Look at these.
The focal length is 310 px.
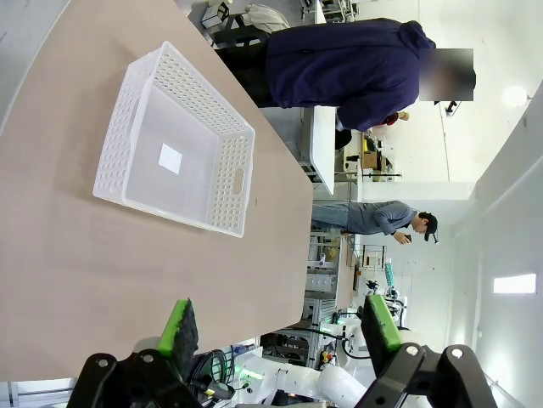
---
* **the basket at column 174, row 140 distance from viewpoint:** 473mm
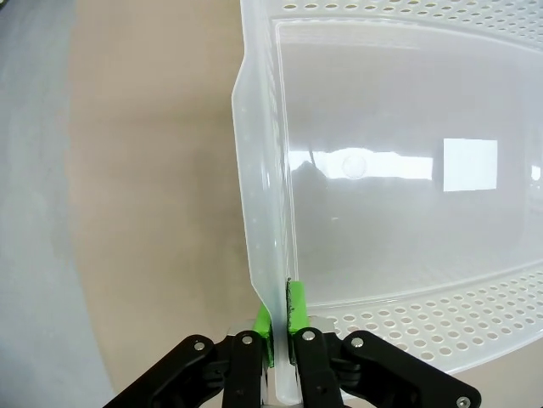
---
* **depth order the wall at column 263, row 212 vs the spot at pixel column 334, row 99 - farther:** the spot at pixel column 334, row 99
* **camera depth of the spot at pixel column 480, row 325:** 171mm
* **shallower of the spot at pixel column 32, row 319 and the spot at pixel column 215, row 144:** the spot at pixel column 215, row 144
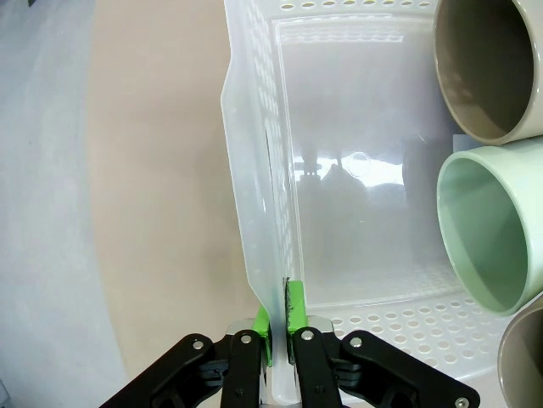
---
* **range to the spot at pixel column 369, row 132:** 179mm
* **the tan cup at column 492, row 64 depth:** 131mm
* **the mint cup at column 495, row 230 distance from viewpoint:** 148mm
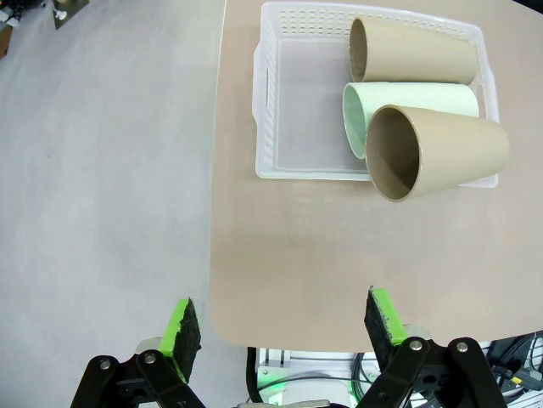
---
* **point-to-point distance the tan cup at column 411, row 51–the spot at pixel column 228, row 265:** 348mm
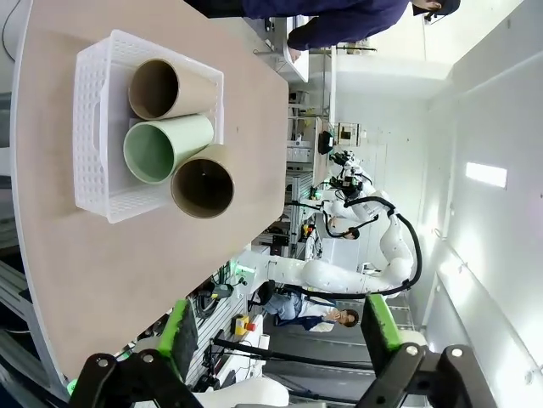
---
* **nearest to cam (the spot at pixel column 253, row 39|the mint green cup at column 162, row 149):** the mint green cup at column 162, row 149
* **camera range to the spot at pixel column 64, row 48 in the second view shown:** 173mm
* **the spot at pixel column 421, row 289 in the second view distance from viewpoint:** 210mm
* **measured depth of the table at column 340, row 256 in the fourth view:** 390mm
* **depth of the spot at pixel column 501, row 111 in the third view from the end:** 134mm
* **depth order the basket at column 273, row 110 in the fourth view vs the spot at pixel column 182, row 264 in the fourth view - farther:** the spot at pixel column 182, row 264 in the fourth view
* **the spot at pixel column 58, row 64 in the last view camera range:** 262mm
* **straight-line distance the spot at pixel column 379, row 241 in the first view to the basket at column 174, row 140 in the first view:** 4377mm
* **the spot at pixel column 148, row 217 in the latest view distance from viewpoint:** 476mm
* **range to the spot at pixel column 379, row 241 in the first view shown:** 4420mm
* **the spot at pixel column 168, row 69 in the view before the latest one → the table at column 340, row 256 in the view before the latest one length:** 1198mm
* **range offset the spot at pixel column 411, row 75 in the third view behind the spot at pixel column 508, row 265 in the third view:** 26mm
